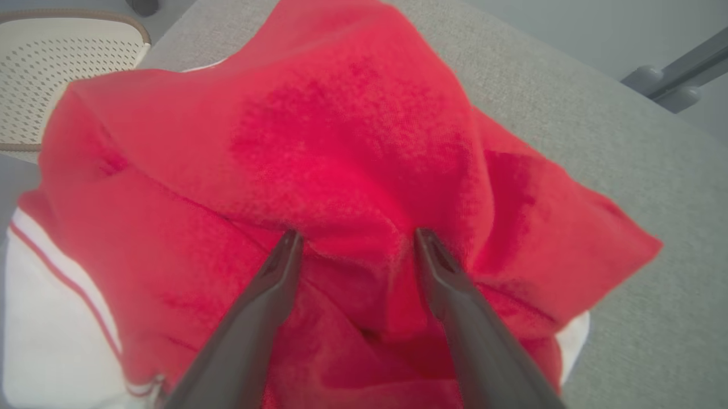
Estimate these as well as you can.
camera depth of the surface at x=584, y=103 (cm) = 22
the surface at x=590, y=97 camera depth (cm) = 23
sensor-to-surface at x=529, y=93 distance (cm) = 21
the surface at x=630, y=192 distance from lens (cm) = 20
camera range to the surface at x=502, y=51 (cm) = 22
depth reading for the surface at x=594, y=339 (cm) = 16
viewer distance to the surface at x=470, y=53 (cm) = 21
